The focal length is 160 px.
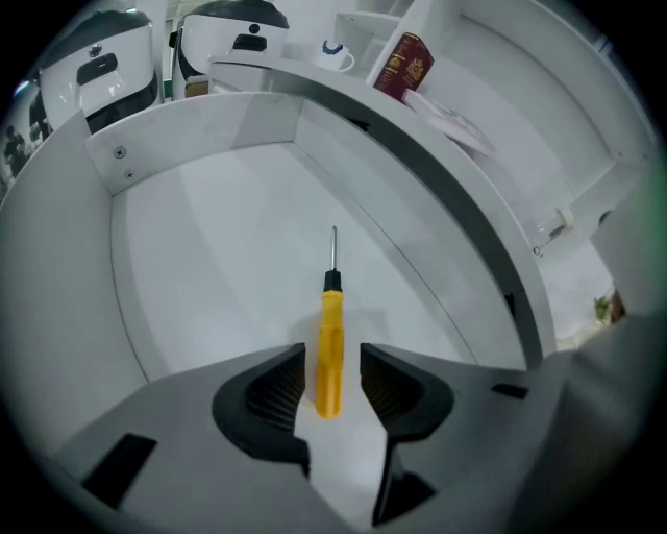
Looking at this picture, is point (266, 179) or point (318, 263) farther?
point (266, 179)

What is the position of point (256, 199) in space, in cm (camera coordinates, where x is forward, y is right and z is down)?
(15.6, -8.3, -7.3)

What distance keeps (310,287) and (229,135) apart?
235 millimetres

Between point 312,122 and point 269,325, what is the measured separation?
27.7 centimetres

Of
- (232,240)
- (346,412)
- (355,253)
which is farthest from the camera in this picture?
(355,253)

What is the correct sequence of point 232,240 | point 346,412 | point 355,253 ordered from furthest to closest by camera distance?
point 355,253 → point 232,240 → point 346,412

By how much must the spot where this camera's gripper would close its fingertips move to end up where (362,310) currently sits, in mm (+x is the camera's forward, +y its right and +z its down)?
(37, 21, -11)

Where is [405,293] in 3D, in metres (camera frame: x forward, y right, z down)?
(0.176, 0.087, 0.033)

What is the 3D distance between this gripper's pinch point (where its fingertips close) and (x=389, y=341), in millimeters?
62

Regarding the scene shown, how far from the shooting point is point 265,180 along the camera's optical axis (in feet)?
0.564

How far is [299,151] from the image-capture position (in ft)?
0.733

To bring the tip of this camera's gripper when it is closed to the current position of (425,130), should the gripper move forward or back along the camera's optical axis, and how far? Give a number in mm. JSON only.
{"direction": "back", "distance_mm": 33}

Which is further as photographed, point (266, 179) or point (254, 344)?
point (266, 179)

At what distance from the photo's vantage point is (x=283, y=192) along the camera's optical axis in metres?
0.174

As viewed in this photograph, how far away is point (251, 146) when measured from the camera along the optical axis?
0.193 meters

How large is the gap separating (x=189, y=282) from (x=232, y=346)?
6.4 centimetres

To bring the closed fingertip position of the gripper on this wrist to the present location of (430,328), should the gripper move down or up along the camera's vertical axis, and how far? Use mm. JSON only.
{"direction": "down", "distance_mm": 23}

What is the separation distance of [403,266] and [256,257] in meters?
0.171

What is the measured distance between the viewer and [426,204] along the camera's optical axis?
152 millimetres

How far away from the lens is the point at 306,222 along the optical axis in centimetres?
16.7

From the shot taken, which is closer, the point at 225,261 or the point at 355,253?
the point at 225,261

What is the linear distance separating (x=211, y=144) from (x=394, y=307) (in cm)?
31.2

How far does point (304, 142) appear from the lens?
0.715 feet

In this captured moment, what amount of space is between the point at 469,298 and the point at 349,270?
0.158 metres

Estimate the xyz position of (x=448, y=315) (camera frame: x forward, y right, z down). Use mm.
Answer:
(189, 165, 70)

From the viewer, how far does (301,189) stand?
0.186 meters

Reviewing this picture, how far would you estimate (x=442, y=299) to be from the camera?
18.8 cm
